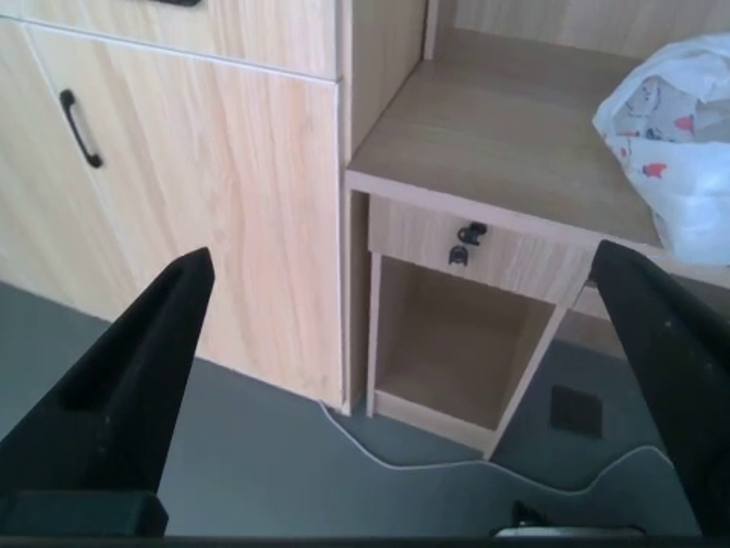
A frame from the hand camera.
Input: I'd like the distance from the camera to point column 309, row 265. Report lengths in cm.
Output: About 77.1 cm
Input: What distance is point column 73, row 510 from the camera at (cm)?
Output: About 6.4 cm
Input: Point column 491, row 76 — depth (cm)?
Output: About 78.1 cm
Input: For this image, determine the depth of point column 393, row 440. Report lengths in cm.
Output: About 108.2 cm
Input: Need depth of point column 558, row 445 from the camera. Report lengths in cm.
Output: About 107.9 cm
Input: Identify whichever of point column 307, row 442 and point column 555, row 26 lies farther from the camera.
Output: Point column 307, row 442
